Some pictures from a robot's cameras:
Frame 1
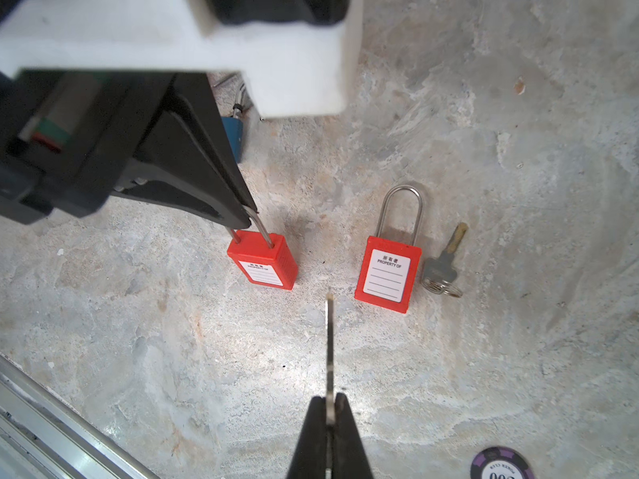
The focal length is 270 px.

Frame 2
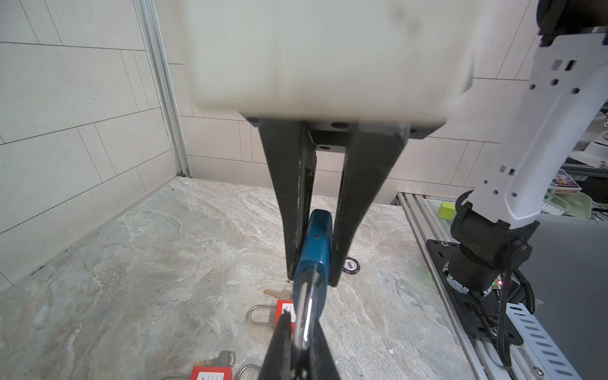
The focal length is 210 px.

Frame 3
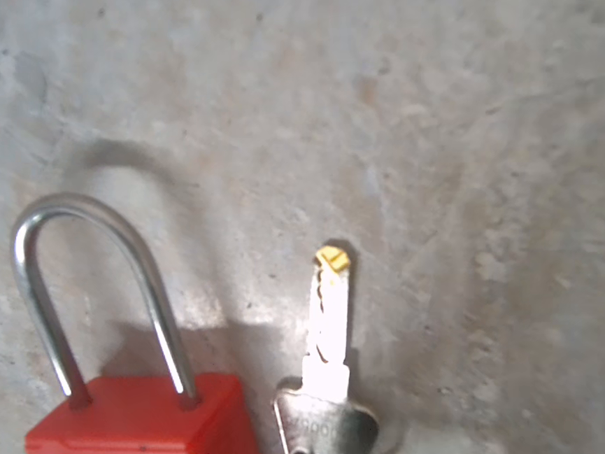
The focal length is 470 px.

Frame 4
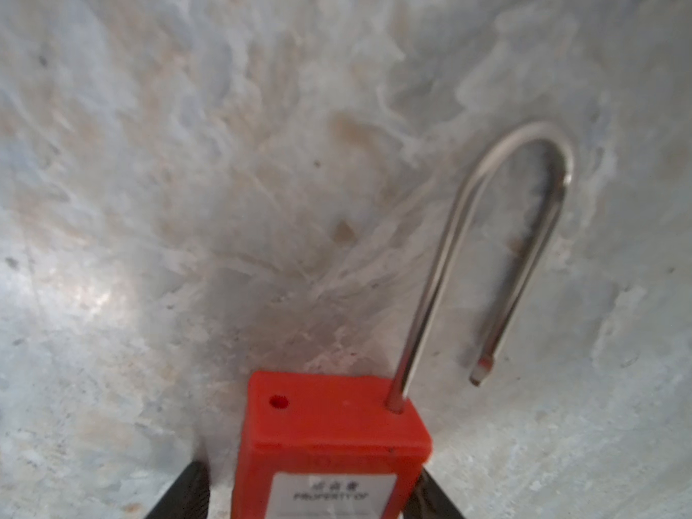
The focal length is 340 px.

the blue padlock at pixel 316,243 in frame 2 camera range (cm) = 11
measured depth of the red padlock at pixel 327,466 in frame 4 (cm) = 7
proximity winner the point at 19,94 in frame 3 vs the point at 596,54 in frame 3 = point at 596,54 in frame 3
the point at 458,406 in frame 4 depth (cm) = 10
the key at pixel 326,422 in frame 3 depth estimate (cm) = 10
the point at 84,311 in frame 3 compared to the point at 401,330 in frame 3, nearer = point at 401,330 in frame 3
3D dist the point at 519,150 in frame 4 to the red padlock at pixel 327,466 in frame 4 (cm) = 7
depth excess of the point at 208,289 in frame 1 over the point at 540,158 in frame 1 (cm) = 5
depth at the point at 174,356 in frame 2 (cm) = 28
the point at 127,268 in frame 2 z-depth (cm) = 40
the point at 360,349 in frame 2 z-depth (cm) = 30
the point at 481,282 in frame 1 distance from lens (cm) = 20
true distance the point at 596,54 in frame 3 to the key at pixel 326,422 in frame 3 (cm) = 8
